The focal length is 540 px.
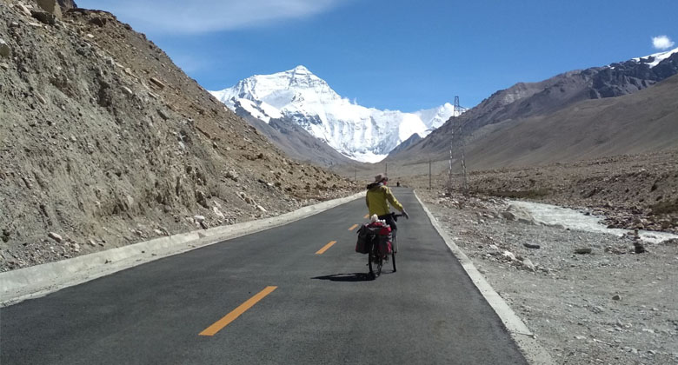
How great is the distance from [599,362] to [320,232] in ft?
42.9

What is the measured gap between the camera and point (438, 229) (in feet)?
62.5

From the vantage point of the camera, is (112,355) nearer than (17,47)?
Yes

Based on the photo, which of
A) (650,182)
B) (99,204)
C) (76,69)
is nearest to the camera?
(99,204)

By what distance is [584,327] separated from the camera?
7043 mm

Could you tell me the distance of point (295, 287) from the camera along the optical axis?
8398 millimetres

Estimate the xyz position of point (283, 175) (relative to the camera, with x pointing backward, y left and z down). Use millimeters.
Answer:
(-39375, 4012, -537)

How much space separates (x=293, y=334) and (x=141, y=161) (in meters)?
12.0

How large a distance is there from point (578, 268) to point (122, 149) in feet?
43.5

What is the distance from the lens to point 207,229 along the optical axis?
16.7 metres

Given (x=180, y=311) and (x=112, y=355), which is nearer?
(x=112, y=355)

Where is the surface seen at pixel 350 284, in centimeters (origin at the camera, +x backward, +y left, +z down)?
(-876, -19, 165)

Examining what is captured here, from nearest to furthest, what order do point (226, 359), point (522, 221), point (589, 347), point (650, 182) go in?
point (226, 359) < point (589, 347) < point (522, 221) < point (650, 182)

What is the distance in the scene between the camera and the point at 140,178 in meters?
15.7

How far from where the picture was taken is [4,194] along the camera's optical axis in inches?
411

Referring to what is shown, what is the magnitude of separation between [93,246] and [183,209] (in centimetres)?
582

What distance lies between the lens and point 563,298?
30.4 feet

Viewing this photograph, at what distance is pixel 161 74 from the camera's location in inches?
1550

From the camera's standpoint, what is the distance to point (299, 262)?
11.1m

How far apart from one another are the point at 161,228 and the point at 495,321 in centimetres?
1075

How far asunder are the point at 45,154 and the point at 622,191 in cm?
5303

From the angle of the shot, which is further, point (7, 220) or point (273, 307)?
point (7, 220)

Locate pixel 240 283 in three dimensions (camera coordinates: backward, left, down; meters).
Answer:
(-8.63, 1.57, 1.61)
